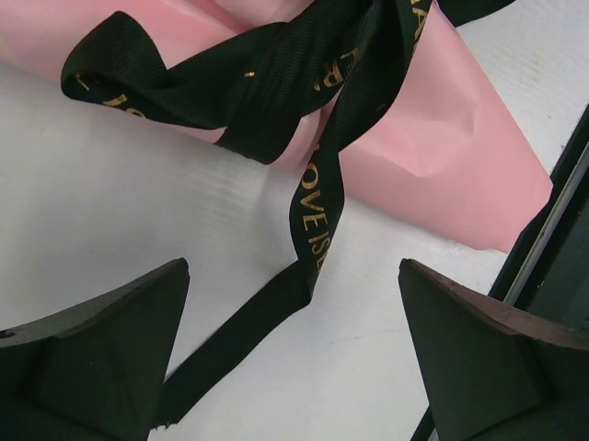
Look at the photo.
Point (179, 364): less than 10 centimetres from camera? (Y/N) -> N
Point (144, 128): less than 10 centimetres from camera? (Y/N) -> N
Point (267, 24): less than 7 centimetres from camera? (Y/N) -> N
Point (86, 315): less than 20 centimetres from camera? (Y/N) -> Y
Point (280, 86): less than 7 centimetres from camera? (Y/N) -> N
